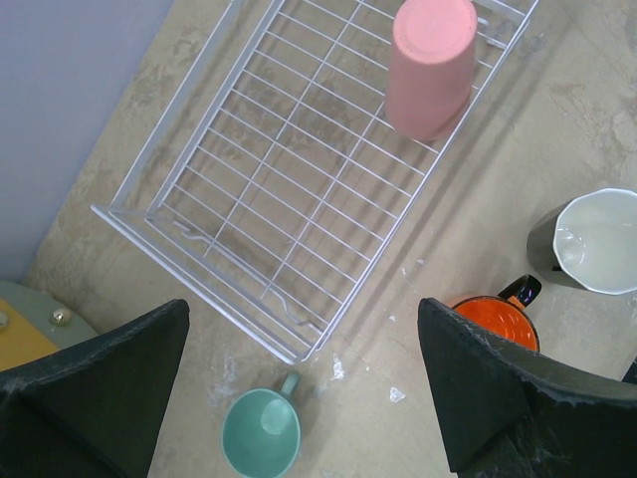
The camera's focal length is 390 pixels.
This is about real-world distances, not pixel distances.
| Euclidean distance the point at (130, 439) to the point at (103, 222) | 50.5 cm. |
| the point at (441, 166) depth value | 44.2 cm. |
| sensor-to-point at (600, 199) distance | 31.8 cm. |
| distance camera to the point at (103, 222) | 53.3 cm. |
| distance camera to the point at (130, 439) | 10.3 cm. |
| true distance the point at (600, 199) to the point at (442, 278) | 16.8 cm. |
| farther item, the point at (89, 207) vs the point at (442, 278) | The point at (89, 207). |
